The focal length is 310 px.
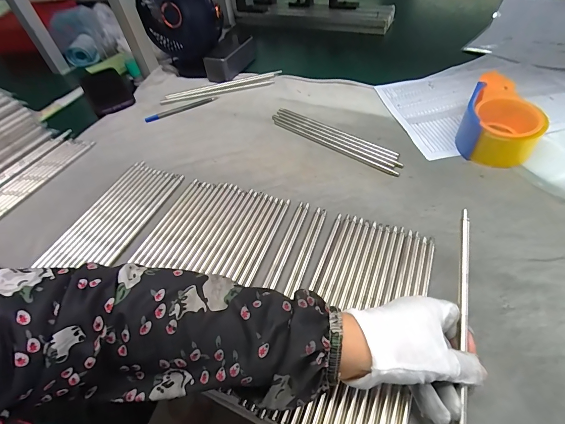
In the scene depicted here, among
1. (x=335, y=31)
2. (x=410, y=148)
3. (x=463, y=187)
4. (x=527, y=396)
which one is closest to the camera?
(x=527, y=396)

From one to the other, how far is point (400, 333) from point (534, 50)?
2.347 ft

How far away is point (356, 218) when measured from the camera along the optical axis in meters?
0.378

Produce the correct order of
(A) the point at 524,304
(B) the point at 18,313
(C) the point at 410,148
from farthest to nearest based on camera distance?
(C) the point at 410,148, (A) the point at 524,304, (B) the point at 18,313

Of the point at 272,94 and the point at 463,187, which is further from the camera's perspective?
the point at 272,94

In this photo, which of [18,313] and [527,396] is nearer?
[18,313]

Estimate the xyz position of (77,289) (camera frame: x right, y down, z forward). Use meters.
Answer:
(-0.132, 0.050, 0.202)

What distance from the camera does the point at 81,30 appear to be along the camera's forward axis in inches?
33.12

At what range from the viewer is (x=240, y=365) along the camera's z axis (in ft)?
0.660

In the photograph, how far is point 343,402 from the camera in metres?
0.251

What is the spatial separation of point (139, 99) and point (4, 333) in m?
0.580

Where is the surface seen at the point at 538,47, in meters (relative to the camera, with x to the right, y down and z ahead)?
(0.521, -0.334, 0.634)

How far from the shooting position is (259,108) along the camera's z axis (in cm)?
57.6

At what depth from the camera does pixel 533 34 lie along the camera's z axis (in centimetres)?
68.8

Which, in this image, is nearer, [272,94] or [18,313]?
[18,313]

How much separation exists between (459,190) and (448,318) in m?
0.213

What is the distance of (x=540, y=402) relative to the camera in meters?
0.246

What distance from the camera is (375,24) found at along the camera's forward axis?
75.7 cm

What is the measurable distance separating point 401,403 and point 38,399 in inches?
10.16

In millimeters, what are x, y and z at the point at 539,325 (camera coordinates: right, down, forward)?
(232, 103, 281)

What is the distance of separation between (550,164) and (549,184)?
41 mm

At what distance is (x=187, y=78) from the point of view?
27.47 inches

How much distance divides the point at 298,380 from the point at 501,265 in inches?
9.99
